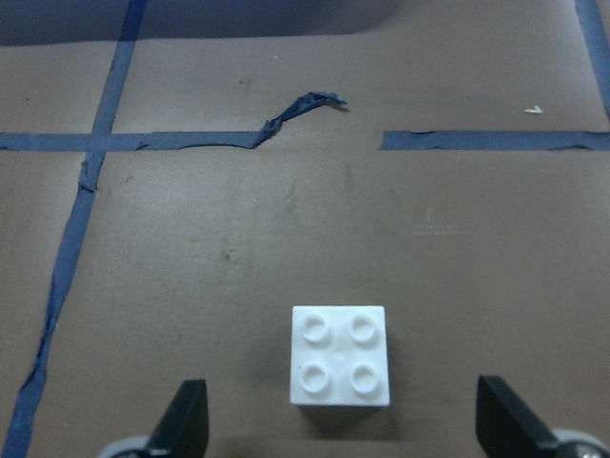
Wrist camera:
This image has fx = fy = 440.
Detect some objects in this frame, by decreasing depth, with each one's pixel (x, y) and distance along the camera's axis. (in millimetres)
- blue masking tape: [592, 26]; 219 mm
- blue masking tape: [177, 140]; 212 mm
- blue masking tape: [17, 442]; 163 mm
- white toy brick: [339, 353]; 148 mm

